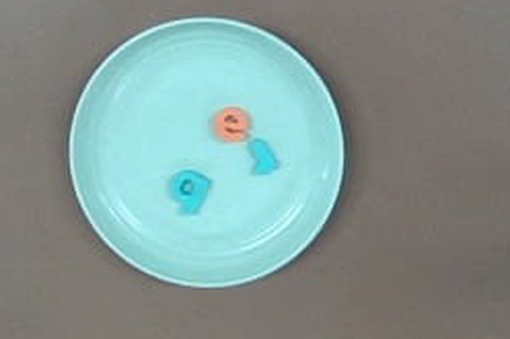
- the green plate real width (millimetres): 199
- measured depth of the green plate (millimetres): 598
